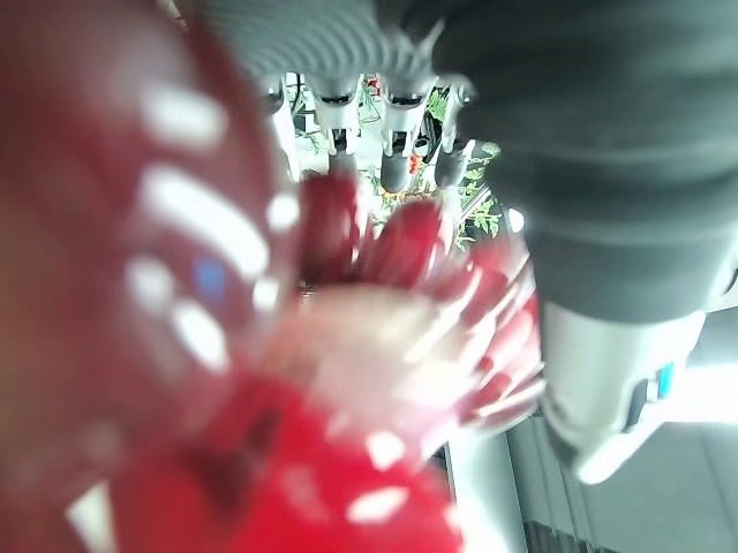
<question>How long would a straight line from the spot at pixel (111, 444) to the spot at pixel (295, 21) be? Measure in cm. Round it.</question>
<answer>~9 cm</answer>
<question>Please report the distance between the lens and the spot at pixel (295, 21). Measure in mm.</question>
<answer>~69 mm</answer>
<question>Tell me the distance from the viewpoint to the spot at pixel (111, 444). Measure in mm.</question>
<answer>~73 mm</answer>
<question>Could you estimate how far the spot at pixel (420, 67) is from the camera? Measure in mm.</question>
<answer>~86 mm</answer>
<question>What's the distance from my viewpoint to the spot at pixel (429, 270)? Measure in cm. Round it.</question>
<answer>~11 cm</answer>
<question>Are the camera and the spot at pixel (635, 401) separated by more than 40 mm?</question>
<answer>yep</answer>
